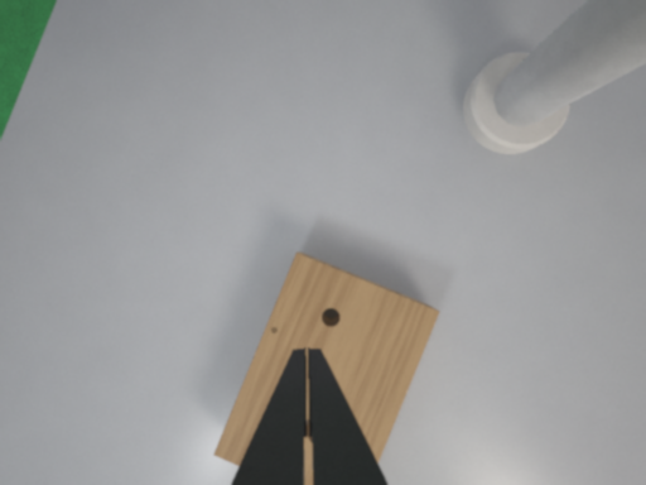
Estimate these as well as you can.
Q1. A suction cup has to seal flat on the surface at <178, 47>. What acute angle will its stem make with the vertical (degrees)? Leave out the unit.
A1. 0

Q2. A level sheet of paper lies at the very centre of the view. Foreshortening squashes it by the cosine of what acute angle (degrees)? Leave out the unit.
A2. 2

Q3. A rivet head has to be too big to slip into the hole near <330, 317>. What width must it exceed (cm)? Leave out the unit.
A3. 1.6

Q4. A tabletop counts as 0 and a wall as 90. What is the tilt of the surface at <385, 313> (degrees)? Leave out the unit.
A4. 0

